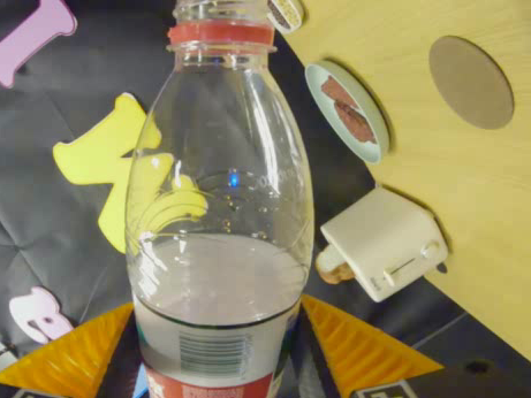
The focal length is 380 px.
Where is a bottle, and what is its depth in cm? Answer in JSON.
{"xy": [217, 176], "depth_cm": 9.9}
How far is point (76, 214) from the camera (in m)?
0.972
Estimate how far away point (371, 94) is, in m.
0.485
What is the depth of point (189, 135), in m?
0.100
